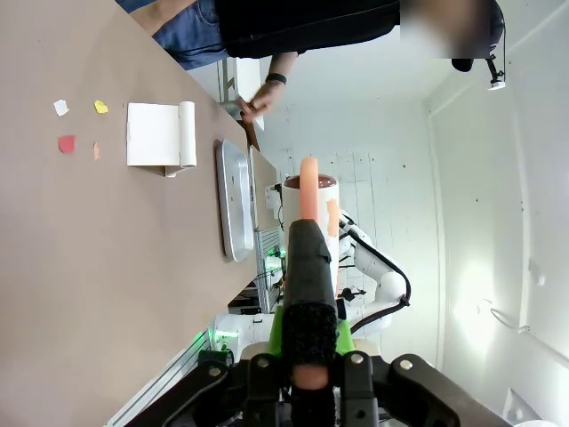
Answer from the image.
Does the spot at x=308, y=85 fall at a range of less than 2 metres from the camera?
No.
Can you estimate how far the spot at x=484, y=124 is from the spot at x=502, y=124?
0.32 metres.
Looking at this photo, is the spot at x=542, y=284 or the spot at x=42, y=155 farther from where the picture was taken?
The spot at x=542, y=284.
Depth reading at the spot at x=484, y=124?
2.48 metres.
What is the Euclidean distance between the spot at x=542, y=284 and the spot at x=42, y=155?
2.67 metres.
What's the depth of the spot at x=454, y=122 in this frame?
3.06 metres.
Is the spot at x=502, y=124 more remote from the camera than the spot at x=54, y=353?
Yes.
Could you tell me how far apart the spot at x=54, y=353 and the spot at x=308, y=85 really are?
3.82 metres.
